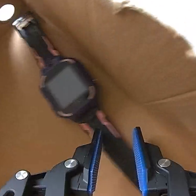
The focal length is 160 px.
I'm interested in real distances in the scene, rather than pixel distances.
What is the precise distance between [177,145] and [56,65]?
12.9 centimetres

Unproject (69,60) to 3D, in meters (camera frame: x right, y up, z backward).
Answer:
(-0.025, 0.032, -0.133)

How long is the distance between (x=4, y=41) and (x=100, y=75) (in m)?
0.119

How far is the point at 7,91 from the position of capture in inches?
5.72

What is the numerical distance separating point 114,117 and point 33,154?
0.281 feet

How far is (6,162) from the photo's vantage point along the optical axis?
0.141 metres

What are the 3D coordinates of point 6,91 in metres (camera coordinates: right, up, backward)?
(-0.095, 0.006, -0.145)

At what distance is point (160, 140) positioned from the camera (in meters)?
0.134

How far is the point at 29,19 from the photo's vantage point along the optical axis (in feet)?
0.488

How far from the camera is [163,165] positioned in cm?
7.7

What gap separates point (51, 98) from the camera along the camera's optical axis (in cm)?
12.9

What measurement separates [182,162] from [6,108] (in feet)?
0.601

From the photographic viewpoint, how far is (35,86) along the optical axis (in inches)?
5.70

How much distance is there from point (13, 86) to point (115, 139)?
112 millimetres

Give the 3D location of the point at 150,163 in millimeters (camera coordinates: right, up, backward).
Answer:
(29, -38, -82)

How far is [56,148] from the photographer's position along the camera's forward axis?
0.450 ft

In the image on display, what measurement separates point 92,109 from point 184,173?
0.288 ft

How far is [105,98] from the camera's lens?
143mm
